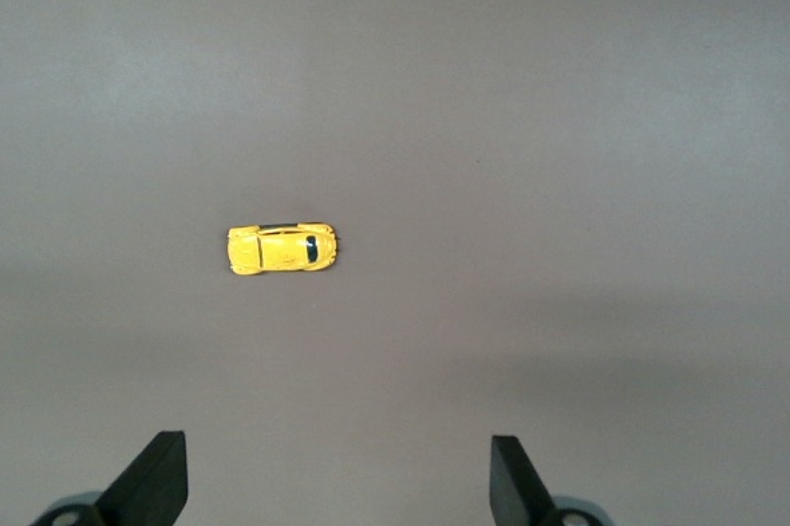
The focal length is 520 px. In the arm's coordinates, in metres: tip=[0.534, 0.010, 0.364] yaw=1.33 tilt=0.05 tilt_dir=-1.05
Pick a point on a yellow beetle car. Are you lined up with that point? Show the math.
Yellow beetle car: pixel (259, 248)
Where the gripper would land: (374, 264)
Error right in the picture ≈ -0.108 m
Error up in the picture ≈ 0.022 m
Picture right, in the arm's axes = (cos(yaw), sin(yaw)) = (cos(1.33), sin(1.33)) = (0.238, 0.971)
Picture up, in the arm's axes = (-sin(yaw), cos(yaw)) = (-0.971, 0.238)
Move = error right · picture right + error up · picture up = -0.108 · (0.238, 0.971) + 0.022 · (-0.971, 0.238) = (-0.047, -0.100) m
Goal = tip + move = (0.534, 0.010) + (-0.047, -0.100) = (0.487, -0.090) m
Length of the move = √((-0.047)² + (-0.100)²) = 0.110 m
Lined up (within 0.02 m)? 0.110 ≥ 0.02, so no
